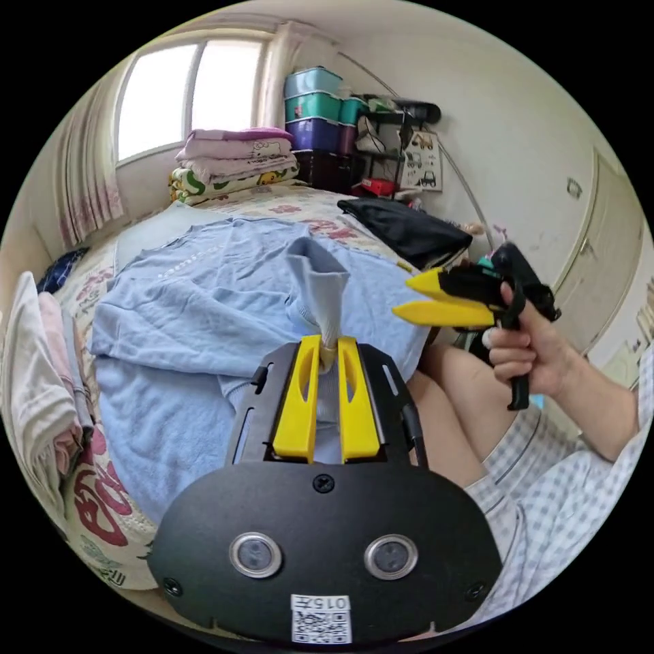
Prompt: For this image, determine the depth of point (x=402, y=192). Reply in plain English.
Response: The camera depth at point (x=402, y=192) is 1748 millimetres.

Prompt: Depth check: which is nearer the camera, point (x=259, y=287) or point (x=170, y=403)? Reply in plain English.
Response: Comparing how far point (x=259, y=287) and point (x=170, y=403) are from the camera, the nearer is point (x=170, y=403).

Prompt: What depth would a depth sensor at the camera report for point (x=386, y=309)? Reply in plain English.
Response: The depth of point (x=386, y=309) is 352 millimetres.

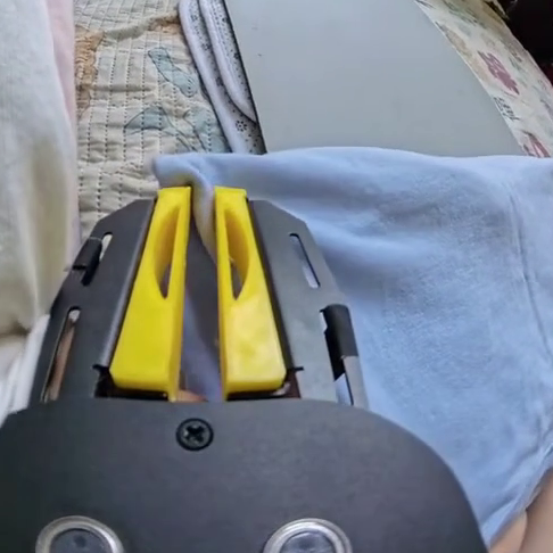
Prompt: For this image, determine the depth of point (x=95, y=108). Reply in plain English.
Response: The camera depth at point (x=95, y=108) is 231 millimetres.

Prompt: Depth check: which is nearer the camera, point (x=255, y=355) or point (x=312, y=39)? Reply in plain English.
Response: Comparing how far point (x=255, y=355) and point (x=312, y=39) are from the camera, the nearer is point (x=255, y=355).

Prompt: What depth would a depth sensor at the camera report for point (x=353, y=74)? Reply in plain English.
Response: The depth of point (x=353, y=74) is 335 millimetres.

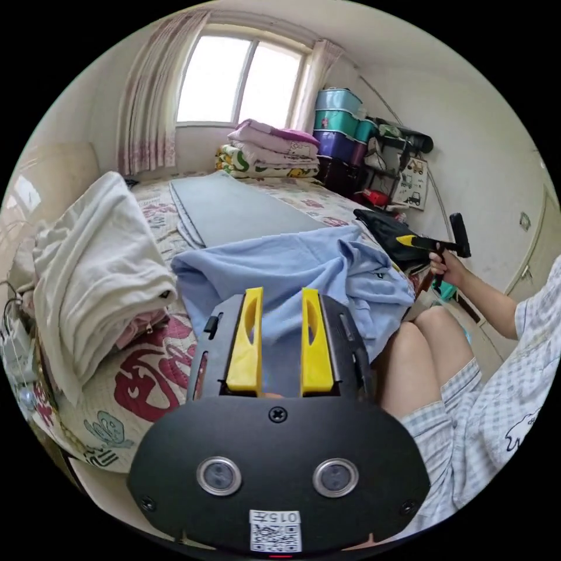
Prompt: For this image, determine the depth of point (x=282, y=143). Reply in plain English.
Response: The camera depth at point (x=282, y=143) is 1259 millimetres.

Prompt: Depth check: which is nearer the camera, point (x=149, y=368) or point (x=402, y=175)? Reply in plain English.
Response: Comparing how far point (x=149, y=368) and point (x=402, y=175) are from the camera, the nearer is point (x=149, y=368).

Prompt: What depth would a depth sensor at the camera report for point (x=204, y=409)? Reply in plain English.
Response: The depth of point (x=204, y=409) is 45 millimetres.

